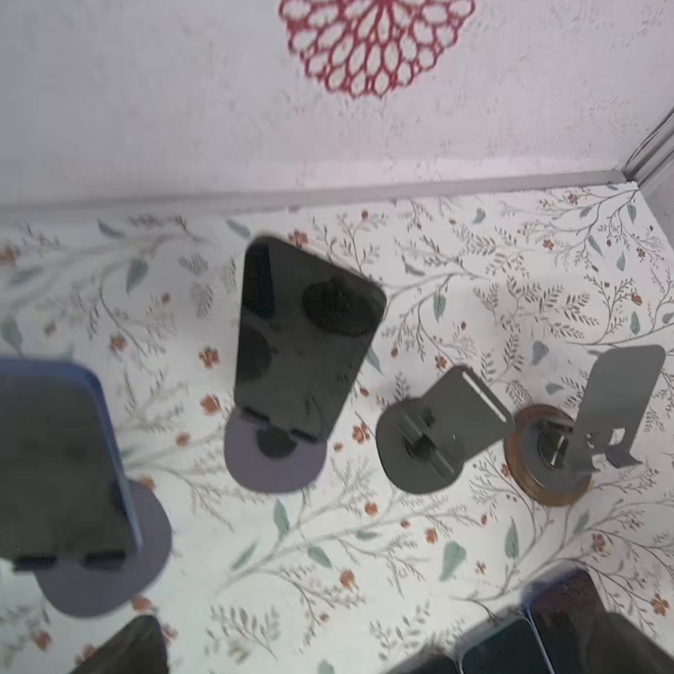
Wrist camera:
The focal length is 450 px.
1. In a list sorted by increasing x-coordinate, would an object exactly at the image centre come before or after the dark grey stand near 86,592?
after
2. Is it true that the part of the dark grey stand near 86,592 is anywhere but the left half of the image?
no
